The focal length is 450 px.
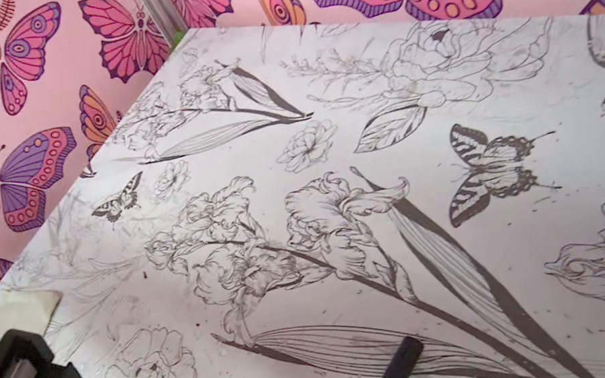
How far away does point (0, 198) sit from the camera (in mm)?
628

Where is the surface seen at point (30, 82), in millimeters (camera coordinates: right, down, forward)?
(-415, -160, 641)

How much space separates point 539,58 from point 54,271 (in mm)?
550

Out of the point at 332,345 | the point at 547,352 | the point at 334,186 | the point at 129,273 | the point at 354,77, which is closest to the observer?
the point at 547,352

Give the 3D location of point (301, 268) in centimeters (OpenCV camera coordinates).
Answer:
(-0.3, 6.6, 41.4)

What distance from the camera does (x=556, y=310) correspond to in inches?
13.13

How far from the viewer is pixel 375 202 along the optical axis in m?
0.431

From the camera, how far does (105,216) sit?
0.570 meters

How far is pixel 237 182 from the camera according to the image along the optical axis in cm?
51.0

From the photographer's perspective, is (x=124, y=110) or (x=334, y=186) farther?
(x=124, y=110)

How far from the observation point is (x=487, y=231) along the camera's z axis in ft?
1.251

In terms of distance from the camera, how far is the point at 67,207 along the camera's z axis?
61.8 centimetres

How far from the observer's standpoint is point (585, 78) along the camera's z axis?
434 mm

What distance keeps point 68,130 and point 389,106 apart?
0.506 meters

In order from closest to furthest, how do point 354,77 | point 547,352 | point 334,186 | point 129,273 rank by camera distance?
1. point 547,352
2. point 334,186
3. point 129,273
4. point 354,77

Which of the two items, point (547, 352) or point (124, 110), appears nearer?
point (547, 352)

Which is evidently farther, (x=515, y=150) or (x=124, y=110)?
(x=124, y=110)

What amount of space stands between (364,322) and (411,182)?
0.124 meters

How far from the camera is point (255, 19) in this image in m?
0.708

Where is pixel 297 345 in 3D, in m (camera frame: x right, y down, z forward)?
(-0.006, 0.118, 0.371)

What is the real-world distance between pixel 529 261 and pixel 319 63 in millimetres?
313

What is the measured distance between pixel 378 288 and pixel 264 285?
97 millimetres

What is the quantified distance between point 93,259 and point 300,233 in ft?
0.899
